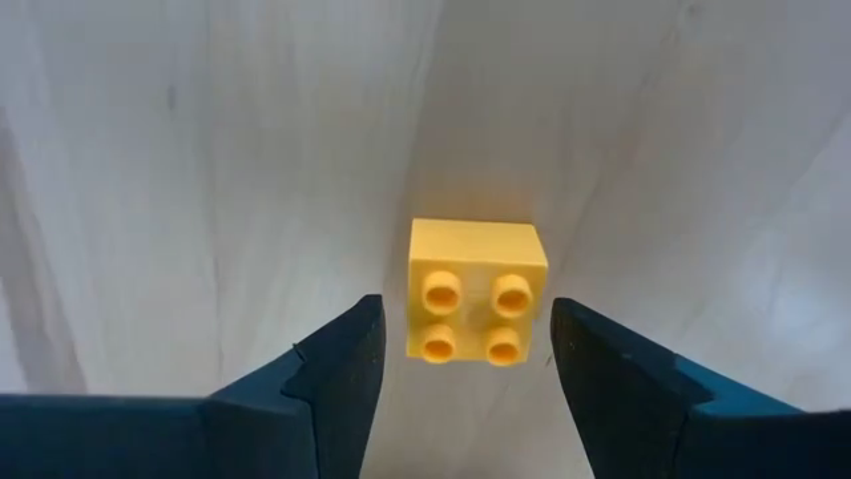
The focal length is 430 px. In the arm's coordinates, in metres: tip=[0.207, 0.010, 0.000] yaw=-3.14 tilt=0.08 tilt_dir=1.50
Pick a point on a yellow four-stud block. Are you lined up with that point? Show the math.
Yellow four-stud block: at (475, 309)
Going straight down, the gripper lands at: (469, 319)
Gap right in the image ≈ 0.001 m
Gap up in the image ≈ 0.006 m
Image right, in the arm's axes = (cos(yaw), sin(yaw)) = (cos(-3.14), sin(-3.14)) = (-1.000, -0.002)
Image up, in the arm's axes = (-sin(yaw), cos(yaw)) = (0.002, -1.000)
Move = gap right × image right + gap up × image up = 0.001 × (-1.000, -0.002) + 0.006 × (0.002, -1.000) = (-0.001, -0.006) m
Target = tip + move = (0.207, 0.010) + (-0.001, -0.006) = (0.206, 0.004) m
Distance to move = √((-0.001)² + (-0.006)²) = 0.006 m
Lined up (within 0.02 m)? 0.006 < 0.02, so yes
